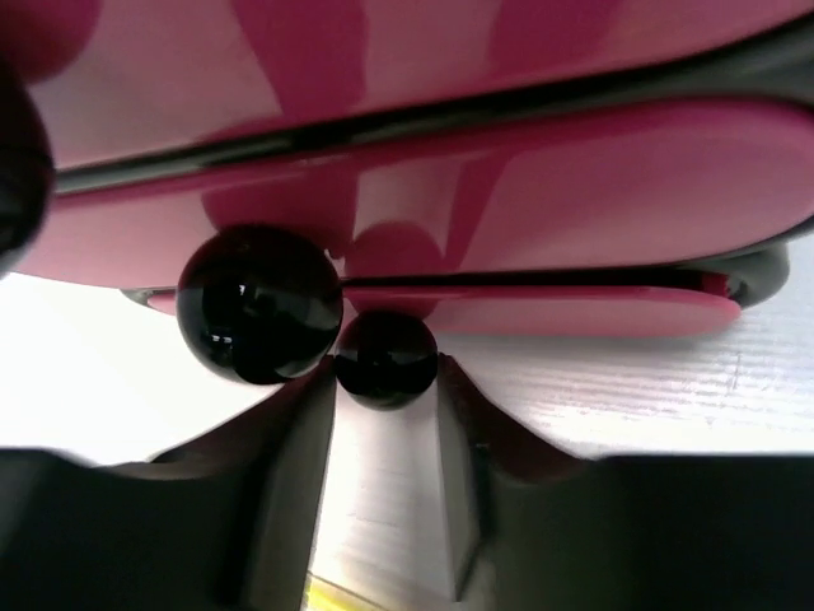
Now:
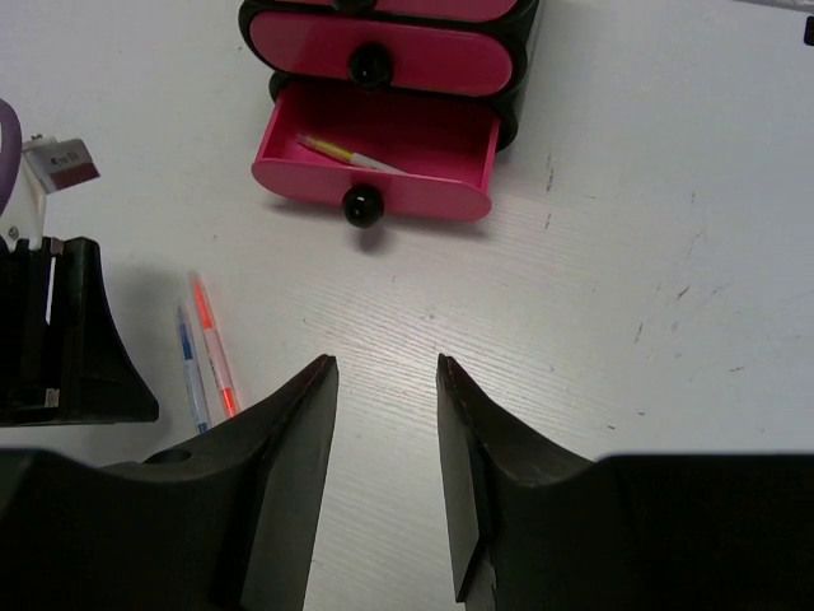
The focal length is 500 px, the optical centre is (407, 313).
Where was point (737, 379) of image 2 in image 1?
out of view
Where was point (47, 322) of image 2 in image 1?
out of view
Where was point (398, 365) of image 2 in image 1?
out of view
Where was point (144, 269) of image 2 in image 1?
out of view
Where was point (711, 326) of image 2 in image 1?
out of view
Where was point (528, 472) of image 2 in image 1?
on the gripper
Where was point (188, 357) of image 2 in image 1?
out of view
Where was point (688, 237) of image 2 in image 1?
out of view
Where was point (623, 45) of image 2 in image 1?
out of view
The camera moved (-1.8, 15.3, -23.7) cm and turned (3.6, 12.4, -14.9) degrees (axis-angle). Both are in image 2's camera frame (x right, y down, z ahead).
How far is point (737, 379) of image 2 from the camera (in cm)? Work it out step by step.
In image 1: out of view, so can't triangulate
Depth ≈ 32.3 cm
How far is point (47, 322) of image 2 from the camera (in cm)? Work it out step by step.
In image 1: out of view, so can't triangulate
Depth ≈ 25.7 cm
